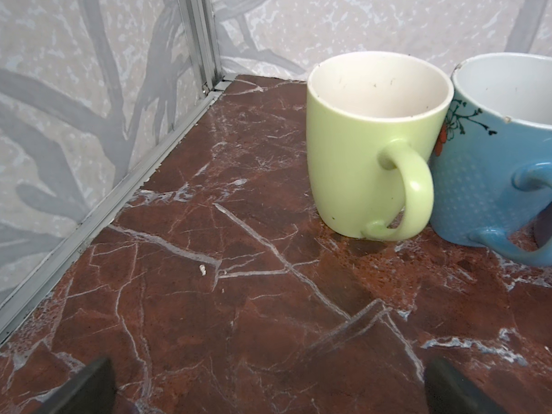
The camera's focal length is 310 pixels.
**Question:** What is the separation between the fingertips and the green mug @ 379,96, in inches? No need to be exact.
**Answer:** That's about 7 inches.

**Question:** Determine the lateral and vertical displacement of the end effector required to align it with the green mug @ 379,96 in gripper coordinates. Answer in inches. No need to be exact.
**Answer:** Move the gripper 3 inches right and 2 inches up.

